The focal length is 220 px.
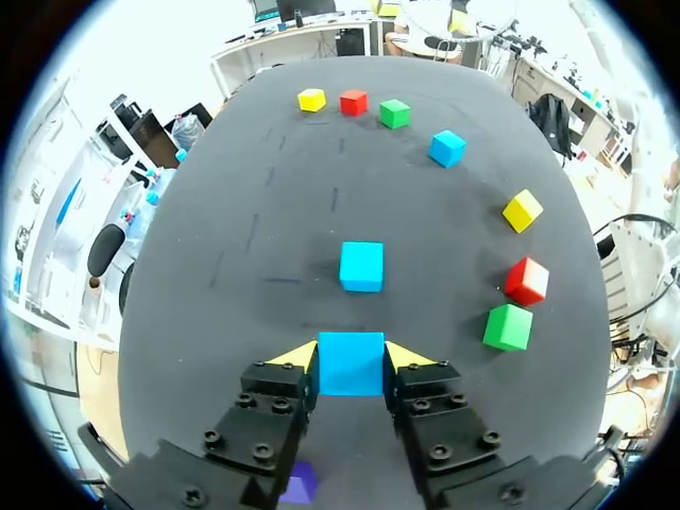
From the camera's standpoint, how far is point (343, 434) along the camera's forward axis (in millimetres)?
136

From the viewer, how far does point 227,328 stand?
17.6cm

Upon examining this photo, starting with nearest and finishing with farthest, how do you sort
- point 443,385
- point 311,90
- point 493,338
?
point 443,385, point 493,338, point 311,90

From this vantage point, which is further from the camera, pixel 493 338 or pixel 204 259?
pixel 204 259

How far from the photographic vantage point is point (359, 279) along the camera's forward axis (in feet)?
0.511

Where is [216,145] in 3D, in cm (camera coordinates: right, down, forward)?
(-23.0, -19.6, 29.6)

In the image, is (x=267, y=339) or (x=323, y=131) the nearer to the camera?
(x=267, y=339)

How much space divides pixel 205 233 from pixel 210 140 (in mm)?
220

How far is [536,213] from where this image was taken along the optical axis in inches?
6.51

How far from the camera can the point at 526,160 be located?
0.236 metres

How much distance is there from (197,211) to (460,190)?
321 millimetres

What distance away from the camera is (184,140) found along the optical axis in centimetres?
124.9

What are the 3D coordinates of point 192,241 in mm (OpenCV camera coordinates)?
(-188, -21, 219)

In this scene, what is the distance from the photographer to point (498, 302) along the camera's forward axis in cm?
16.7

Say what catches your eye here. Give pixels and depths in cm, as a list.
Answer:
- desk (245, 223): 22.0 cm
- loose blue cube (361, 267): 15.9 cm

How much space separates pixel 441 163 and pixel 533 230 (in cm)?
13.6

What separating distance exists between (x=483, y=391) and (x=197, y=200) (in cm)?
38.8

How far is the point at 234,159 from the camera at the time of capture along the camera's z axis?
0.269 metres
